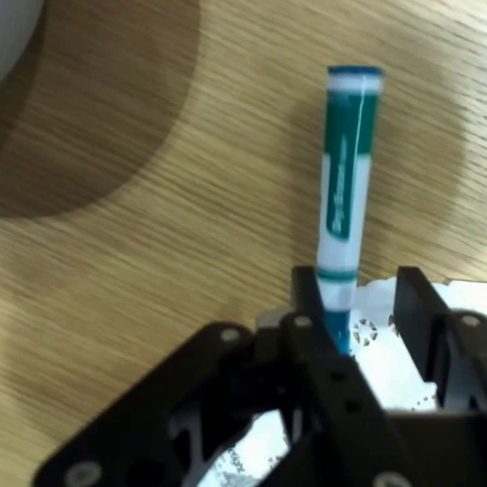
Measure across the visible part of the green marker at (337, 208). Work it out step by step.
Actual span ~ 1.7 cm
Endpoints: (321, 207), (365, 210)
Span in pixels = sqrt((365 - 321)**2 + (210 - 207)**2) = 44 px
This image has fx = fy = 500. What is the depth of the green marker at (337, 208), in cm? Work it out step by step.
Depth = focal length * actual span / span in pixels = 500 * 1.7 / 44 = 19.3 cm
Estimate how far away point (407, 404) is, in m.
0.239
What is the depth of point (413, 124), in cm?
20.9
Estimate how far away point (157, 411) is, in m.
0.094
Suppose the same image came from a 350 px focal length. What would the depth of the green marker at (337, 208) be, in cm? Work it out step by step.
Depth = focal length * actual span / span in pixels = 350 * 1.7 / 44 = 13.5 cm
